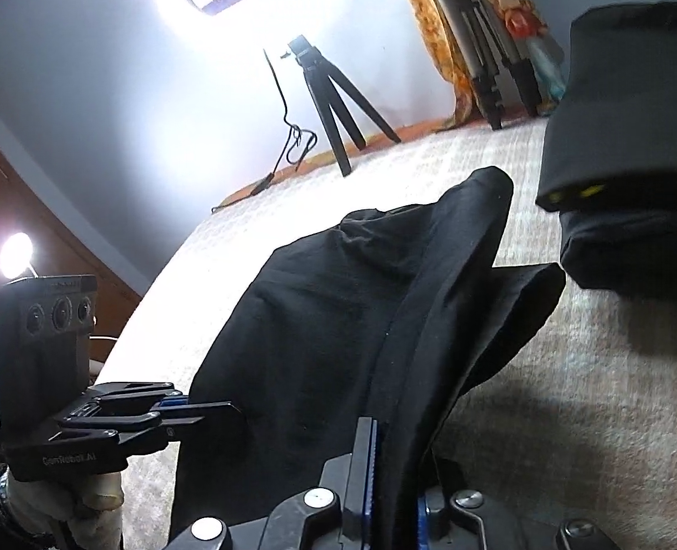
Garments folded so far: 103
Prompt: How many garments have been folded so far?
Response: So far, 103 garments have been folded.

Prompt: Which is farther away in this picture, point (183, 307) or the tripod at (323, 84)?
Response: Point (183, 307)

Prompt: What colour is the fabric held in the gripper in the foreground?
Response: Black

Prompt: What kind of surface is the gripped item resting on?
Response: It is resting on a surface covered with a pale, checked cloth.

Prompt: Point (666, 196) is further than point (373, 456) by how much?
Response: About 25 mm

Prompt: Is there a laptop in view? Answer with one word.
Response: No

